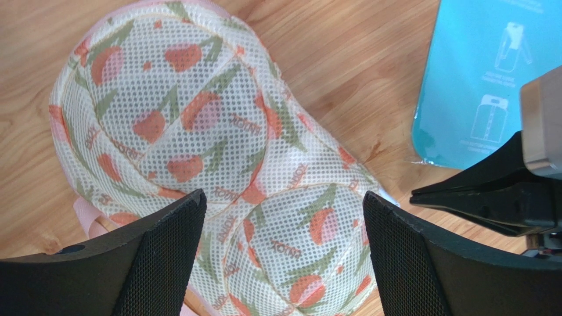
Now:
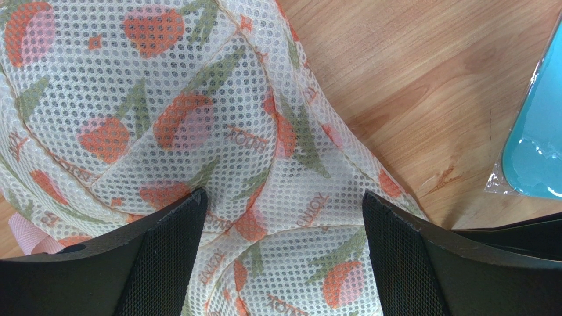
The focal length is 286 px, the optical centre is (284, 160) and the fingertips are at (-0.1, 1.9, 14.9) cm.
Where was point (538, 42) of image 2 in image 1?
[420, 60]
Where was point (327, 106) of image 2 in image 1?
[296, 101]
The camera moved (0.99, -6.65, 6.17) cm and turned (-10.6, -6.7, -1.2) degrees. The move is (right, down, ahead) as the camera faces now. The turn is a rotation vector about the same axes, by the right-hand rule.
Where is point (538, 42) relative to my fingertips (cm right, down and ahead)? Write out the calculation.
In image 1: (420, 60)
Lens distortion: small
Corrected for the turn = (420, 60) rotated by (10.6, 6.7, 1.2) degrees = (482, -10)
Shift in x = 482 - 538 = -56 px
Pixels from centre = 482 - 284 = 198 px
Depth = (focal length * move right - pixels from centre * move ahead) / shift = (286 * 0.99 - 198 * 6.17) / (-56) = (283.14 - 1221.66) / (-56) = -938.52 / (-56) = 16.8 cm
Right of the camera ≈ 15.1 cm
Down from the camera ≈ -7.0 cm
Offset = (right, down, depth) - fingertips = (15.1, -7.0, 16.8) - (-0.1, 1.9, 14.9) = (15.2, -8.9, 1.9) cm
Between the fingers? no
